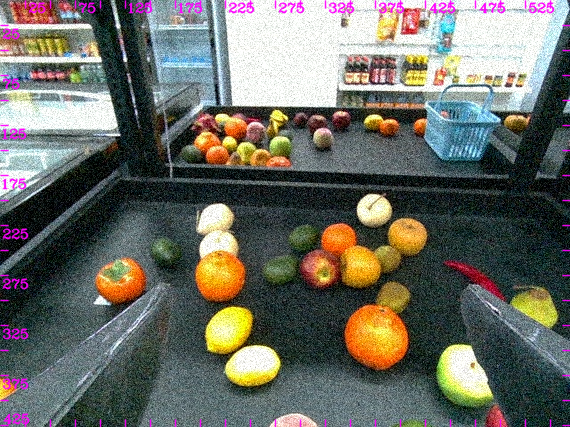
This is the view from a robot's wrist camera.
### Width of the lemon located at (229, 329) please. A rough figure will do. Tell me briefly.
The lemon located at (229, 329): about 80 millimeters.

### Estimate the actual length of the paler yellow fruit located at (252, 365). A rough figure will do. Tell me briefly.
Maybe 87 millimeters.

